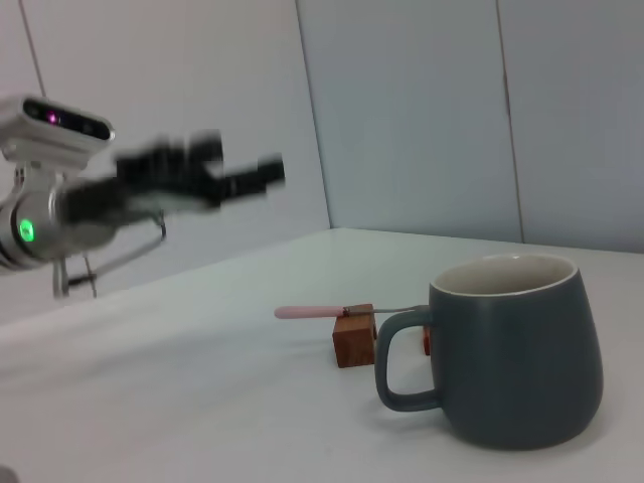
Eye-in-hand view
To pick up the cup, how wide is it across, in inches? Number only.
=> 4.7
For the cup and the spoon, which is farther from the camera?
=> spoon
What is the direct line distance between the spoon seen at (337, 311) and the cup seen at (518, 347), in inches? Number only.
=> 8.2
